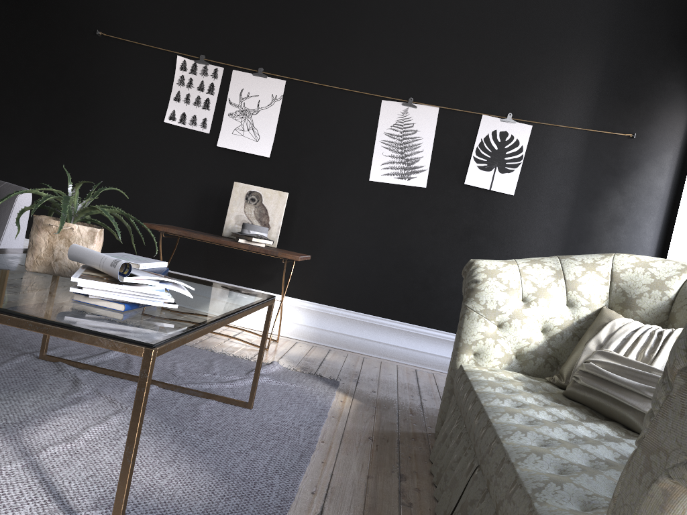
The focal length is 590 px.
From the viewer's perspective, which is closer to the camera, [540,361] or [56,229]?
[56,229]

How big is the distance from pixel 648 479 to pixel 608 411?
5.01 ft

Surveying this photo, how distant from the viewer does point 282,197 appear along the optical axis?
4633 mm

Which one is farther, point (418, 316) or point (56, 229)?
point (418, 316)

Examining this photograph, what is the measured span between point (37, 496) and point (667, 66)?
5.01 m

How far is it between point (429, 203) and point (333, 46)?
1.50 m

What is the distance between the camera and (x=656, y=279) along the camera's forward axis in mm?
2789

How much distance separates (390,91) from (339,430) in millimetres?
2992

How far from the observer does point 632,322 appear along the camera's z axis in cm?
264

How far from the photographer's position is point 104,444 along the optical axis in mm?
2121

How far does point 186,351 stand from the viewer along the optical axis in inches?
147

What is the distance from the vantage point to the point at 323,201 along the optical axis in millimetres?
4899

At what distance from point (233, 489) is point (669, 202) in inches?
164

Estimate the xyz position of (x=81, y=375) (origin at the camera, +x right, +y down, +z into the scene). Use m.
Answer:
(-1.24, 0.50, 2.81)

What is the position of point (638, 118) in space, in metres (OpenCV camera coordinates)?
(2.31, -1.19, 4.67)

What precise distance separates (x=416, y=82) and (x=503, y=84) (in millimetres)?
686

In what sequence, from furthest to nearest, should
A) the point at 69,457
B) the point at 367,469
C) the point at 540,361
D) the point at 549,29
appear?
1. the point at 549,29
2. the point at 540,361
3. the point at 367,469
4. the point at 69,457

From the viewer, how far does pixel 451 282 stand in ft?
15.9

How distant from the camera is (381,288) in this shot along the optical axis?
488 cm

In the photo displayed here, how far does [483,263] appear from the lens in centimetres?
311

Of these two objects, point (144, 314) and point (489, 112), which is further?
point (489, 112)

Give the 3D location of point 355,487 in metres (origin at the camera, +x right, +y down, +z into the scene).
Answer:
(0.04, 0.82, 2.23)

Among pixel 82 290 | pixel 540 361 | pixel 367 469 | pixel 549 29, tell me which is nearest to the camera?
pixel 82 290
